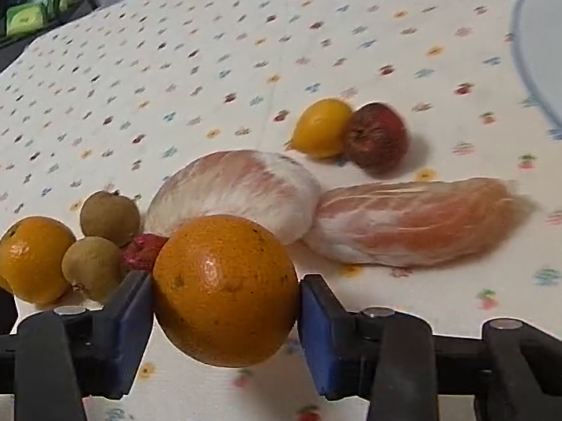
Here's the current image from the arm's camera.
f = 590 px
Hooking the dark red fruit @ (376, 140) and towing it rightward across the picture would take it which way, toward the centre or away from the centre?
=> away from the centre
Counting pixel rows from the top of the image, which of the small yellow fruit @ (319, 130) or the small orange @ (34, 244) has the lower row index?
=> the small yellow fruit
In standard image pixel coordinates, would the check x(the small orange @ (34, 244)) < x(the dark red fruit @ (376, 140)) pass?
=> yes
From the camera's view, would pushing the small orange @ (34, 244) on its right side make it slide toward the small yellow fruit @ (319, 130)?
=> no
